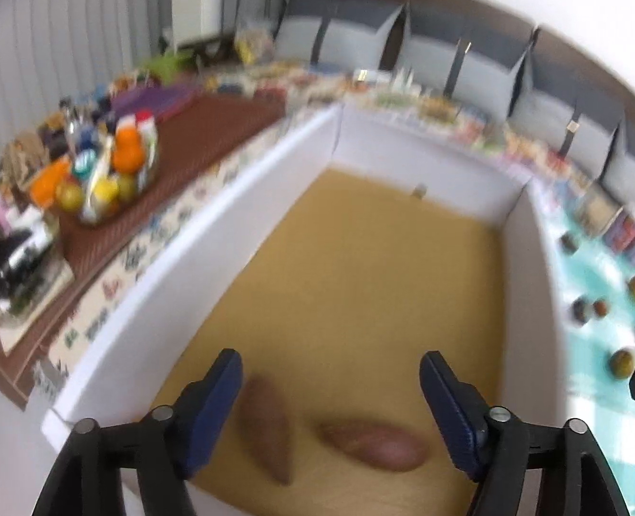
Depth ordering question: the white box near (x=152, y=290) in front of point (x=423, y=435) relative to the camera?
yes
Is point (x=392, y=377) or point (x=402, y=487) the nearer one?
Checking point (x=392, y=377) against point (x=402, y=487), the one with less depth is point (x=402, y=487).
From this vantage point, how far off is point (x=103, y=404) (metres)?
As far as I can tell, point (x=103, y=404) is 0.141m from the camera.
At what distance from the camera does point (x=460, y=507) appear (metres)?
The camera depth at point (x=460, y=507) is 0.160m.
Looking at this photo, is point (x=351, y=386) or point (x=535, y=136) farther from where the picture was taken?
In terms of distance to the camera, between point (x=351, y=386) and point (x=535, y=136) the larger belongs to point (x=535, y=136).
